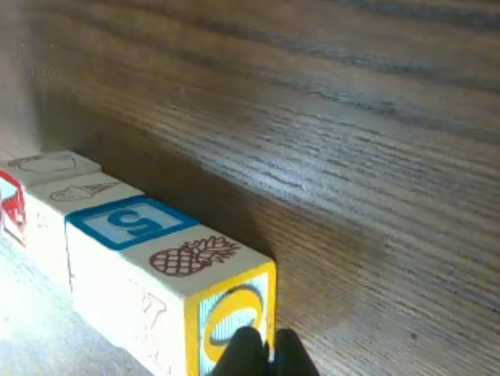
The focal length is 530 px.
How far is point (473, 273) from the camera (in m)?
0.099
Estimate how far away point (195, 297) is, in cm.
12.1
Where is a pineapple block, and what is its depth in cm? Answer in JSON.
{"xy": [173, 284], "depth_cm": 12.4}
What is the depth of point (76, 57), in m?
0.198
